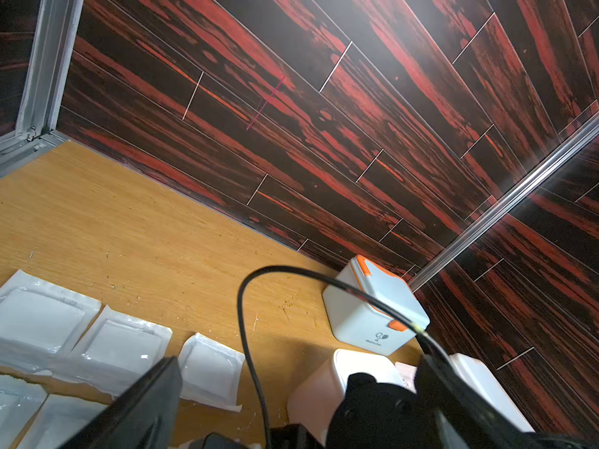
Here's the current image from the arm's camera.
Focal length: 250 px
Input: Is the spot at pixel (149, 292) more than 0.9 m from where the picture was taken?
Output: nope
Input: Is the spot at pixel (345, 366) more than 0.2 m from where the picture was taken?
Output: yep
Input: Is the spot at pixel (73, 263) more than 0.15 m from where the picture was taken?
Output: yep
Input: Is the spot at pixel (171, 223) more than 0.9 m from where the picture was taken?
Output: nope
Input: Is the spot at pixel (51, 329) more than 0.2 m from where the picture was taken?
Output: yep
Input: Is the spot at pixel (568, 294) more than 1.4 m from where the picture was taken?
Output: nope
